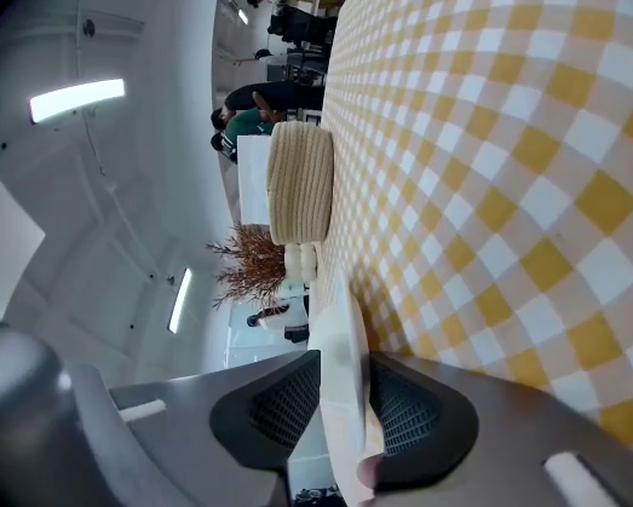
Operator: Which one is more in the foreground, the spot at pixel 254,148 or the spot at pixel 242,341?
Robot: the spot at pixel 254,148
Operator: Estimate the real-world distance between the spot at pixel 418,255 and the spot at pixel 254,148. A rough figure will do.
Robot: 32cm
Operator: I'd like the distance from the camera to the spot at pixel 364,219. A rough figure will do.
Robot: 15cm
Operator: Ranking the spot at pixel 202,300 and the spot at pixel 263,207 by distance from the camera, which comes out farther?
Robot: the spot at pixel 202,300
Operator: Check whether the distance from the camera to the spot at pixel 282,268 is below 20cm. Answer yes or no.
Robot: no
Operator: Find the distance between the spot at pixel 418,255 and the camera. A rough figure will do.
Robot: 9cm
